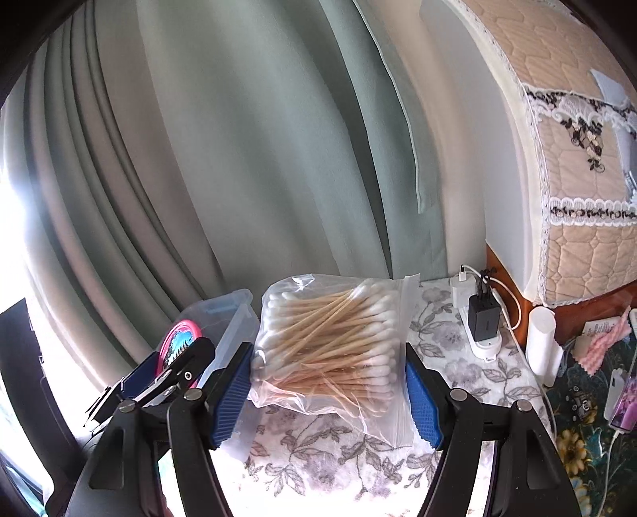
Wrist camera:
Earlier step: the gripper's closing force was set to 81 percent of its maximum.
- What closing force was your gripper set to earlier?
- 81 percent of maximum
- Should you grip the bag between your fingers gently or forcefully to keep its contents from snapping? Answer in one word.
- Gently
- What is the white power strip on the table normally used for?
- It is used to supply electricity to several plugged-in devices or chargers.
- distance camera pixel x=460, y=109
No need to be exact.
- 28 cm
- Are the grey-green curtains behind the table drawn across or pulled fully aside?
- The curtains are drawn across most of the area behind the table.
